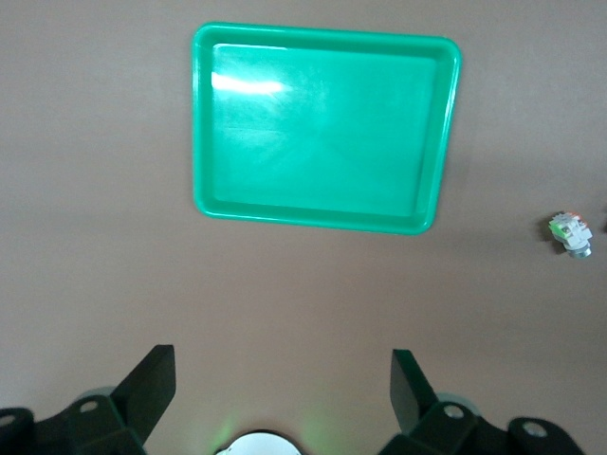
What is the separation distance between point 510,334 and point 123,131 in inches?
26.18

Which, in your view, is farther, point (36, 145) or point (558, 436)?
point (36, 145)

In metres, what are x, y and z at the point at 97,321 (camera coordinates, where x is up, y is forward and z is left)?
(-0.152, 0.615, 0.353)

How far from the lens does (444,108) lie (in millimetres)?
472

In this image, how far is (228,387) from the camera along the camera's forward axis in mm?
641

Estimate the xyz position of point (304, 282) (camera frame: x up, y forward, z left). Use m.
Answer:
(-0.079, 0.574, 0.003)

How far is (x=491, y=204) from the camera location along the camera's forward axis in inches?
20.65

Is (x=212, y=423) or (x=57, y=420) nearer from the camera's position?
(x=57, y=420)

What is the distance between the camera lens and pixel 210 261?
571mm

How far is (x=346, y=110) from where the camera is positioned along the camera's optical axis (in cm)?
49.4

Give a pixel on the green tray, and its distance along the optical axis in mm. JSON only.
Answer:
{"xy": [322, 128], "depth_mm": 503}

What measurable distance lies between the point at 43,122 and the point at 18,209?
14.4 cm

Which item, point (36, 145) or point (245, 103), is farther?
point (36, 145)

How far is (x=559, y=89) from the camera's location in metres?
0.47

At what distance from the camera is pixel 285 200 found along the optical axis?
1.758ft

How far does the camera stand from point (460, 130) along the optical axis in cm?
49.6

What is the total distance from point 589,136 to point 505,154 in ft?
0.36

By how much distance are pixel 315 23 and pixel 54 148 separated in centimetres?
41.0
